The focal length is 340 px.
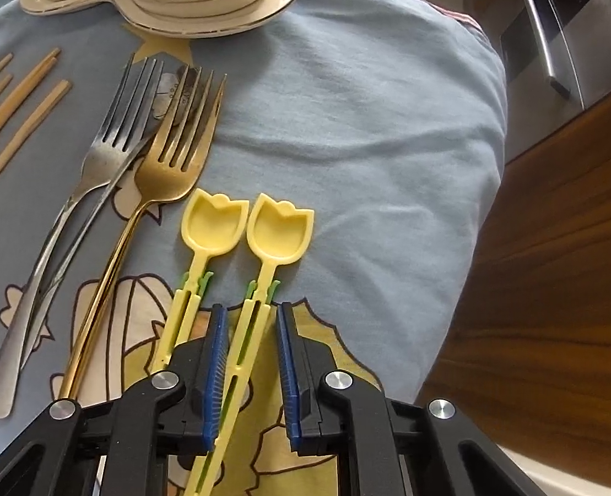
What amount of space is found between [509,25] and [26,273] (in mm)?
963

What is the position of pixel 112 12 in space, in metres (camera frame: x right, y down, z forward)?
(-0.107, -0.139, 0.138)

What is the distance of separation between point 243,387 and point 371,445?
68 mm

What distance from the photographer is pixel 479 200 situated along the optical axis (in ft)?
0.506

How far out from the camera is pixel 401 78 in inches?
6.28

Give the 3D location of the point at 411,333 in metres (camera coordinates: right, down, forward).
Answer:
(0.046, 0.036, 0.137)

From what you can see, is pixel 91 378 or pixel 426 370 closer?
pixel 91 378

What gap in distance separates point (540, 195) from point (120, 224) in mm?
525

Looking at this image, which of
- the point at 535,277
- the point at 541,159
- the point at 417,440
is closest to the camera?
the point at 417,440

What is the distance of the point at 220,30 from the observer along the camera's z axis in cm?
12.6

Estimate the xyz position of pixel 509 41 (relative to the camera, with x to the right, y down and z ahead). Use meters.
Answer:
(0.503, -0.465, 0.578)

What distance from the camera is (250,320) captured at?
0.405ft

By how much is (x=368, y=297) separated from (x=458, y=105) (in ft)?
0.381

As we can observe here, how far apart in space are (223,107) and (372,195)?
0.077 metres

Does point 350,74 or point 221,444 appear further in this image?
point 350,74

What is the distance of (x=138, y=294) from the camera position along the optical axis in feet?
0.398

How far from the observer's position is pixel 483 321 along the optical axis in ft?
1.523

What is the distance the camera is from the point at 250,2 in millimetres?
129

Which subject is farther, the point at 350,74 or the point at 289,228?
the point at 350,74

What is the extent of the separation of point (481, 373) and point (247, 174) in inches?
17.54

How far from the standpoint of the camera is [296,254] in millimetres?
130

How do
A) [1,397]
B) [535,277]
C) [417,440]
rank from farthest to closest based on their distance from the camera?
[535,277]
[1,397]
[417,440]

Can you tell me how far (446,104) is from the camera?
160 millimetres
